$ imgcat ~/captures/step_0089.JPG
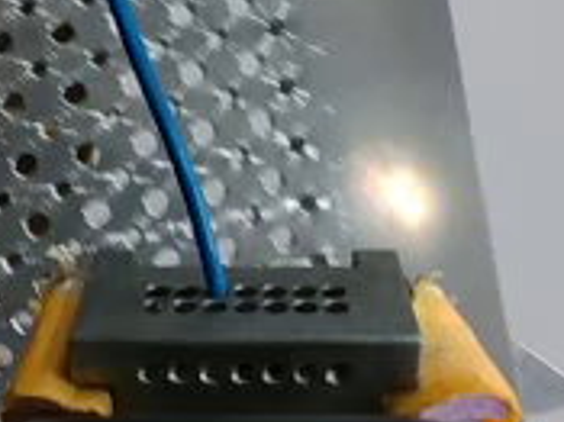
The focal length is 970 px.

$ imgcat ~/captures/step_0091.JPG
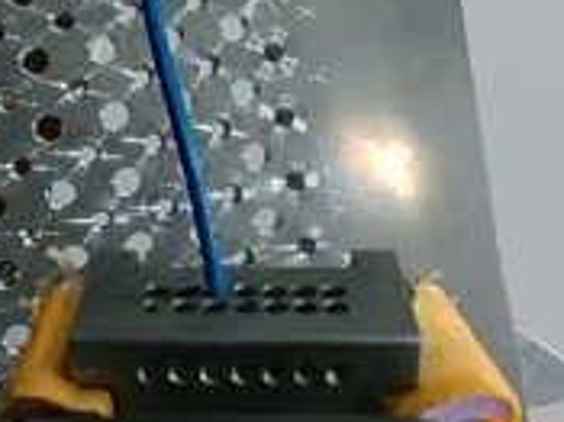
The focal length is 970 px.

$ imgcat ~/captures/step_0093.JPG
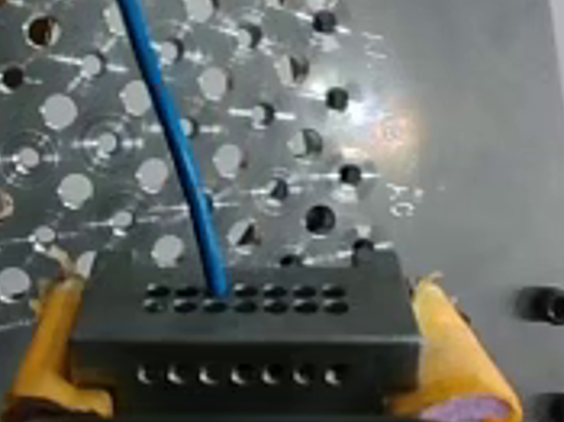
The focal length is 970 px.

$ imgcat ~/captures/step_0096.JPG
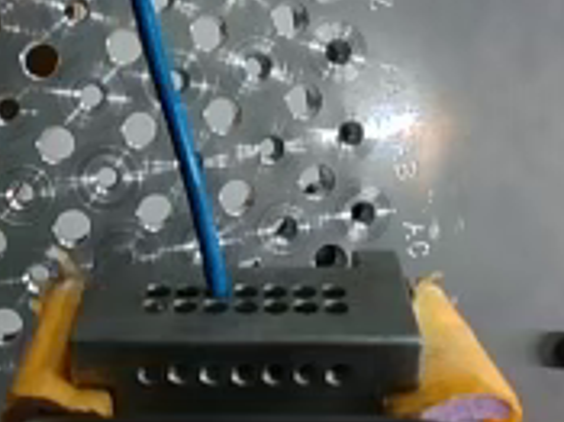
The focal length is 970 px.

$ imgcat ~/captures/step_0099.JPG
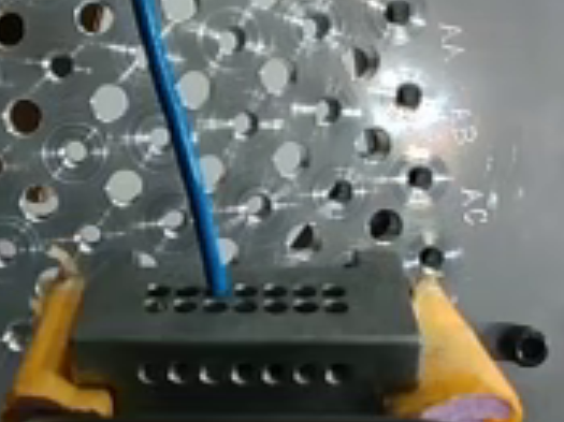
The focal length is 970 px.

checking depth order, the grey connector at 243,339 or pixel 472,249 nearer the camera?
I'd say the grey connector at 243,339.

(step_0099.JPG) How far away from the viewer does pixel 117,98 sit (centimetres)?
Pixel 117,98 sits about 22.0 cm away.

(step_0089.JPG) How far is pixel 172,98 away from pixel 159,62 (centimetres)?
1.2 cm

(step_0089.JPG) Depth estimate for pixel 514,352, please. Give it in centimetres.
Around 36.0 cm.

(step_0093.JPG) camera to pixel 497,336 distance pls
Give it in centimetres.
Around 26.7 cm.

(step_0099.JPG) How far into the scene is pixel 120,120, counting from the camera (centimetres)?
22.1 cm from the camera.

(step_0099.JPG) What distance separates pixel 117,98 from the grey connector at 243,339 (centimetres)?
About 12.2 cm apart.

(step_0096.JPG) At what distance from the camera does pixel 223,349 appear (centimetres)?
Somewhere near 10.9 cm.

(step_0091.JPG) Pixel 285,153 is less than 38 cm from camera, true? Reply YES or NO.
YES

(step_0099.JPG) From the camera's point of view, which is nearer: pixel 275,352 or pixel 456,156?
Pixel 275,352 is closer to the camera.

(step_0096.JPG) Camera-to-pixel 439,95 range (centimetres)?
Maybe 24.0 cm.

